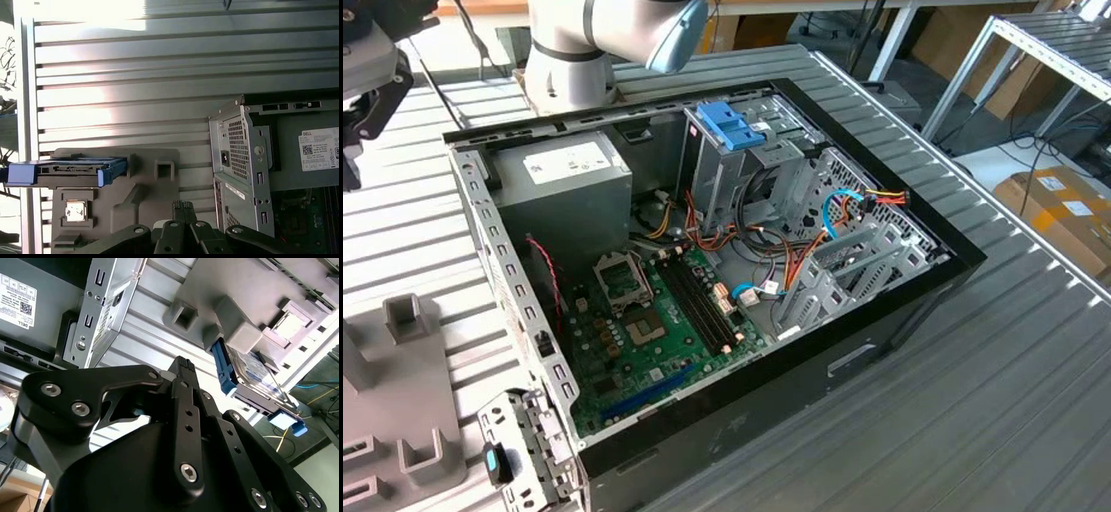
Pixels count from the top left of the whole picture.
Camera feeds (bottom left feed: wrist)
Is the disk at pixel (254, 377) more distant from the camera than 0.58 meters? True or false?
false
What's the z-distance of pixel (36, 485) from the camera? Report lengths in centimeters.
Roughly 95.5 centimeters.
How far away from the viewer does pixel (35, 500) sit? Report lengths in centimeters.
Somewhere near 94.8 centimeters.
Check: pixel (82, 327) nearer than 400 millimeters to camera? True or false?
true
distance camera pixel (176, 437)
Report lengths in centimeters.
Looks like 7.7 centimeters.
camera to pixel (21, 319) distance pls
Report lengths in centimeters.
19.8 centimeters, roughly.
